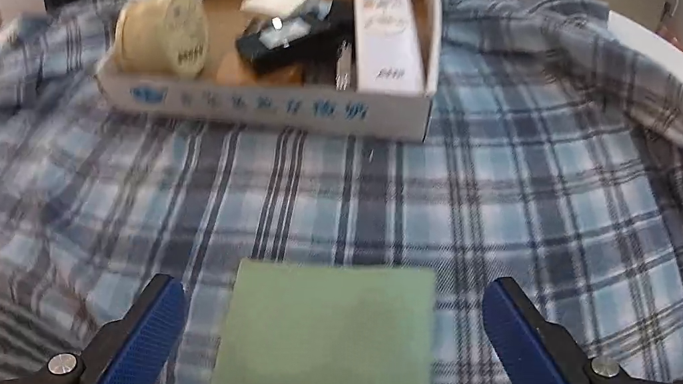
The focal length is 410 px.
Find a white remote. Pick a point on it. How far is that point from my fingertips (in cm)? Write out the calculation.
Where the fingertips would meet: at (333, 280), depth ≈ 12.9 cm
White remote: at (385, 27), depth ≈ 26.3 cm
Forward = object depth - fingertip depth = 26.3 - 12.9 = 13.4 cm
Right of the fingertips ≈ 3.6 cm
Down from the fingertips ≈ -13.0 cm
Distance = √(forward² + right² + down²) = √(13.4² + 3.6² + (-13.0)²) = 19.0 cm
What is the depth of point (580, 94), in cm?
26.7
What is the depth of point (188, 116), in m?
0.273
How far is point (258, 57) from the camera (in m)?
0.260
